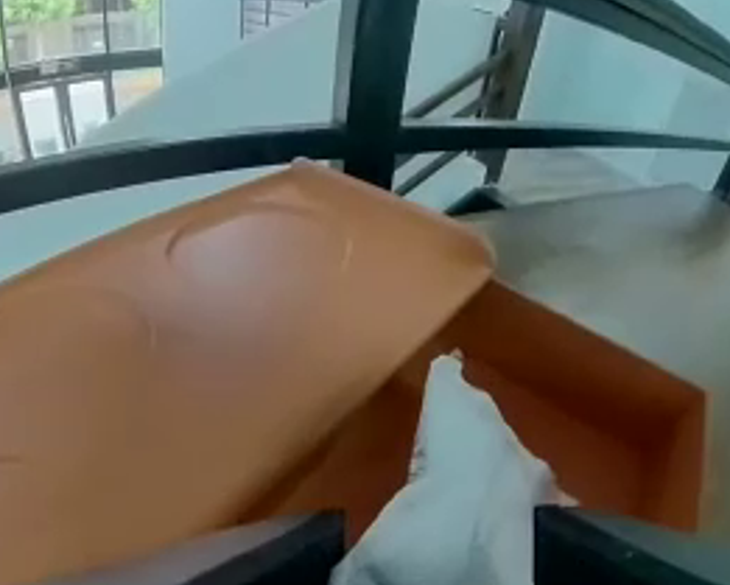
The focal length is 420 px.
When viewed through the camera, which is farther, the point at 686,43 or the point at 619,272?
the point at 686,43

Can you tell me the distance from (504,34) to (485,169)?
0.915m

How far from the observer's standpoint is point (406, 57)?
383 millimetres

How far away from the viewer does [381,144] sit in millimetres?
430

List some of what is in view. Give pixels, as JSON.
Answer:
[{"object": "box", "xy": [622, 412]}]

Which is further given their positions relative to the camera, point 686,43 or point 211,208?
point 686,43

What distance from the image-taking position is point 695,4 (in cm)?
289.8

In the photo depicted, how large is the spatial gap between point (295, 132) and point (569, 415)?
32.2 centimetres

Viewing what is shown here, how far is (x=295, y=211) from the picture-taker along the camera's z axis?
0.212 meters

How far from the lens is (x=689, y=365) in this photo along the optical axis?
0.280 m

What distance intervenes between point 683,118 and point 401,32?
4329 mm

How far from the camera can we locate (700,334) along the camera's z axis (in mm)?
313

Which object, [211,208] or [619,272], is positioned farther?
[619,272]

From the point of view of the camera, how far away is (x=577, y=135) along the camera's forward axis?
58.6 centimetres

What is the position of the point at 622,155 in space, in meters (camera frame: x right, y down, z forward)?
(2.547, -1.434, 3.683)

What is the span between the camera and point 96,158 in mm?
289

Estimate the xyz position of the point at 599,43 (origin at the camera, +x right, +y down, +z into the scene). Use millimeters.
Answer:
(2351, -2668, 3651)

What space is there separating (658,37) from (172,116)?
1.771m
